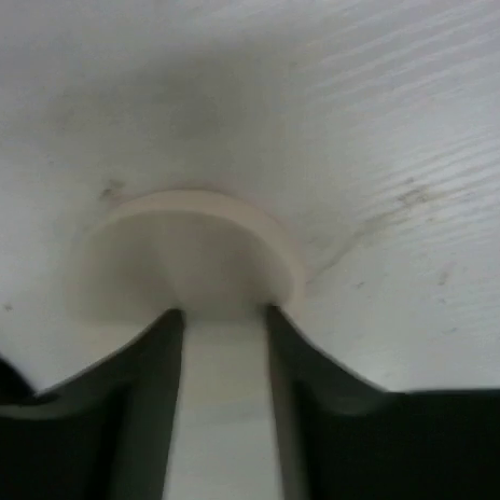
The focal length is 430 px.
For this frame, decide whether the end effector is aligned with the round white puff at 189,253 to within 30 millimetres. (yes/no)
yes
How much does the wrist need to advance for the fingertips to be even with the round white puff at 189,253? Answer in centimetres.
1.8 centimetres
